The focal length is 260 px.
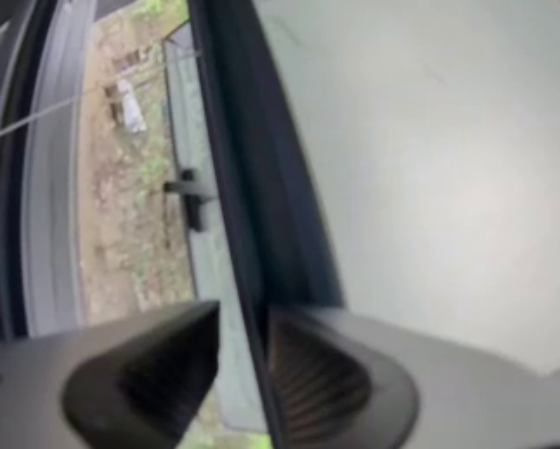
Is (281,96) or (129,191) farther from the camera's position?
(129,191)

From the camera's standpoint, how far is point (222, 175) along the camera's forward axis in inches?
4.76

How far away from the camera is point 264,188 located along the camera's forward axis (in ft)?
0.399

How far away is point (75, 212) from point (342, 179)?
13.78 inches

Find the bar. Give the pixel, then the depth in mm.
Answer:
(264,189), 122 mm

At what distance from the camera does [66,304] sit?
0.210 m

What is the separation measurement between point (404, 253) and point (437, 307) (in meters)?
0.083

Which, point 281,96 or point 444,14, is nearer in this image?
point 281,96

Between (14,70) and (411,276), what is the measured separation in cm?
50.6

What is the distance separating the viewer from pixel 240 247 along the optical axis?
0.397ft

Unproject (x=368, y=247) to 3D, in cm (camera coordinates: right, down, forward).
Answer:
(12.1, 3.2, 35.9)

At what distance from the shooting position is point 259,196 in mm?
122

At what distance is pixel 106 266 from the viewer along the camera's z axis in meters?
1.295

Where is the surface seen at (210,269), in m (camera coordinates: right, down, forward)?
(-0.117, 0.080, 0.441)

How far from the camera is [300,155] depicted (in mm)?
120

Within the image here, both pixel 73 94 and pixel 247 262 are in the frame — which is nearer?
pixel 247 262

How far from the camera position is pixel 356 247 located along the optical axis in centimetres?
36.5

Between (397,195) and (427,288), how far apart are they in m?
0.128
